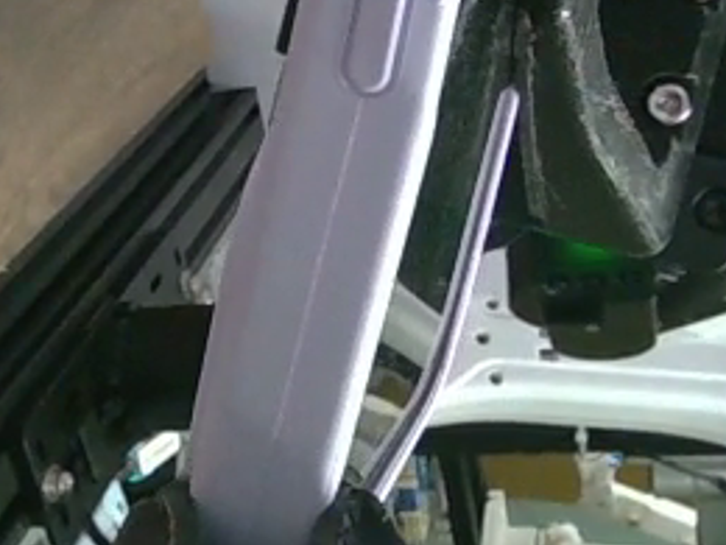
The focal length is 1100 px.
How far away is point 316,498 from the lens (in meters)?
0.09

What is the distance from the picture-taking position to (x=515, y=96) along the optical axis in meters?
0.15

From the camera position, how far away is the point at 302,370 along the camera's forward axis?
9.0cm

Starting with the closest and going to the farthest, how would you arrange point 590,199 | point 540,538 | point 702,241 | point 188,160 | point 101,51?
1. point 590,199
2. point 702,241
3. point 101,51
4. point 188,160
5. point 540,538

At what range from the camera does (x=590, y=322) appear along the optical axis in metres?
0.34

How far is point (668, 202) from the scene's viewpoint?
7.32 inches

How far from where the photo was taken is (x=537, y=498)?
5.176 ft

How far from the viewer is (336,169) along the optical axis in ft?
0.28

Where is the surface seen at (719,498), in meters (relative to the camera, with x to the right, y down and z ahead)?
(0.268, 0.170, 0.884)

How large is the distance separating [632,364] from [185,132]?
0.32 metres

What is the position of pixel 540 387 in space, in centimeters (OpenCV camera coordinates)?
(7.7, 4.9, 50.1)

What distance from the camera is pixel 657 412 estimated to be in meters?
0.51

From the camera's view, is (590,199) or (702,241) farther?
(702,241)

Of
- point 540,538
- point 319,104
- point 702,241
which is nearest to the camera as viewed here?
point 319,104

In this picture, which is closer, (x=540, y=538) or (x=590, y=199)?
(x=590, y=199)

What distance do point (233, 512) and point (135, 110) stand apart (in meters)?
0.54

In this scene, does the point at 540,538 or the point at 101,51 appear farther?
the point at 540,538

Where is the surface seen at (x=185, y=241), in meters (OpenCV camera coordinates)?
(-0.105, -0.018, 0.643)

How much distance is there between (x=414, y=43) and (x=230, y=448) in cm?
3.7

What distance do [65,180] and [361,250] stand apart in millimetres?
468

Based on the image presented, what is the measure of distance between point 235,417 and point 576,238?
0.352 ft

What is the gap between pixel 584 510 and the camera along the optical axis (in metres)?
1.56
